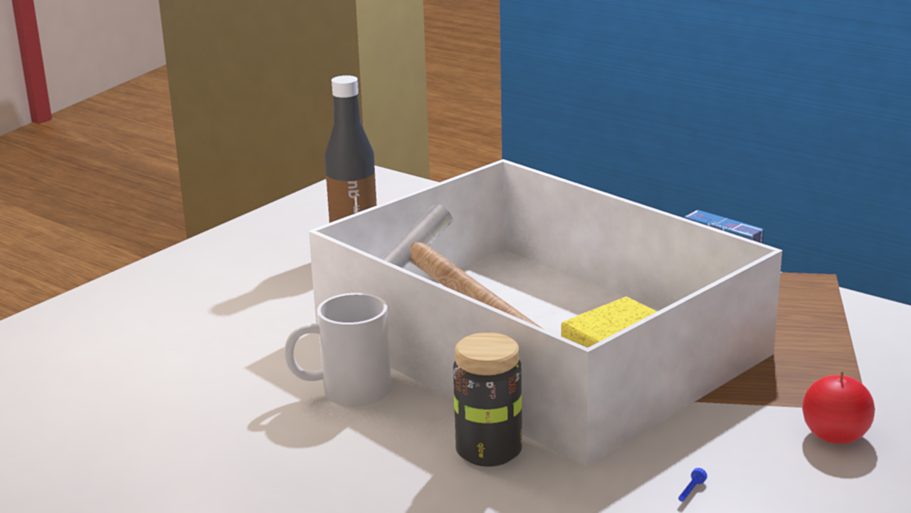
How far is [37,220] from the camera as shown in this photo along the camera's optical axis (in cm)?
381.6

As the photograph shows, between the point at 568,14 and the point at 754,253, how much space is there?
81.7 cm

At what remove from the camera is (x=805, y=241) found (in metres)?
2.002

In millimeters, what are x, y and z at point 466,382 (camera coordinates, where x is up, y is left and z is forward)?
(-113, -10, 1223)

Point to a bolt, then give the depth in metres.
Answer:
[696,479], 1.215 metres

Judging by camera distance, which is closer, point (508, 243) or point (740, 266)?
point (740, 266)

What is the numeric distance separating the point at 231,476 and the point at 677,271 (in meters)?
0.545

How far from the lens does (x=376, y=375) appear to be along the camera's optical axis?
136.2 centimetres

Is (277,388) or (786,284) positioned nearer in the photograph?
(277,388)

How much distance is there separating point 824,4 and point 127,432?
1106 millimetres

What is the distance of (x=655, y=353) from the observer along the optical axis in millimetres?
1281

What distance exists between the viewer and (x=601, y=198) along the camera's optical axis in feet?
5.084

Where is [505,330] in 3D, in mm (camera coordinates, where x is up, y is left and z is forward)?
(-69, -47, 1280)

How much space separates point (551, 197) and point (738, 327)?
0.324m

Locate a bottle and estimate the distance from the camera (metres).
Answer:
(349,156), 1.612 metres

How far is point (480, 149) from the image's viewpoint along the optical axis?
425.2 centimetres

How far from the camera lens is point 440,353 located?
4.477 ft

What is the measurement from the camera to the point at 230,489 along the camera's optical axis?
123.6 cm

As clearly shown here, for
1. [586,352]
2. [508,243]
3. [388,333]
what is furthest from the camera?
[508,243]
